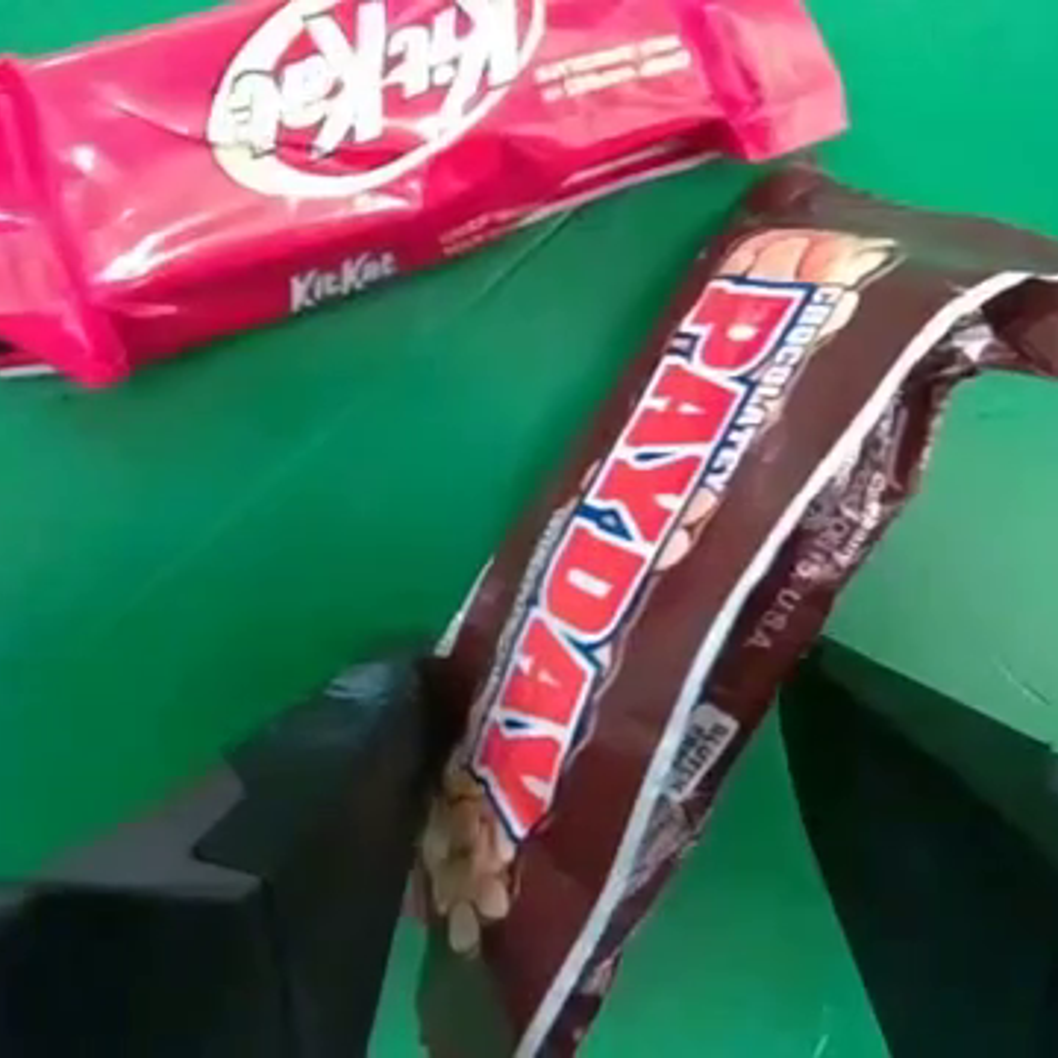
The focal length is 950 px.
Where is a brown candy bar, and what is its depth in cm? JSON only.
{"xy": [733, 504], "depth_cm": 8.1}
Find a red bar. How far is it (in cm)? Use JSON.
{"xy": [380, 136], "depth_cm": 8.8}
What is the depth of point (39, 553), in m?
0.104
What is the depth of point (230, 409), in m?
0.105
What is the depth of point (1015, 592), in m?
0.120
